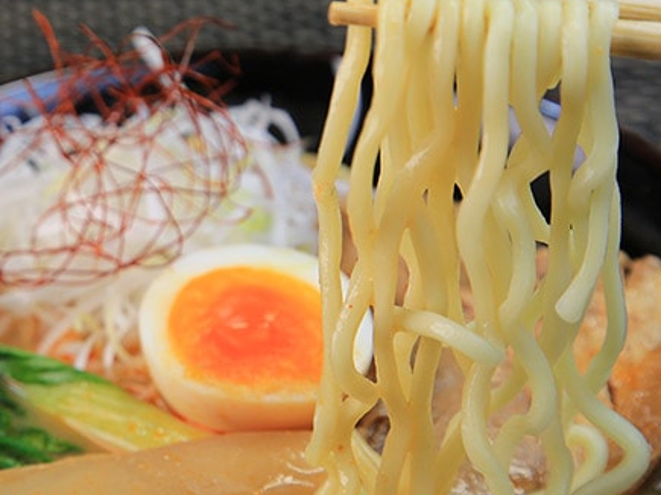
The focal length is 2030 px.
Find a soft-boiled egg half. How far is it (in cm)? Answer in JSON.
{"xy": [239, 336], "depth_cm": 49.4}
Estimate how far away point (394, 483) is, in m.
0.418
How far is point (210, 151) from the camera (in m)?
0.557
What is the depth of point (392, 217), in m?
0.397
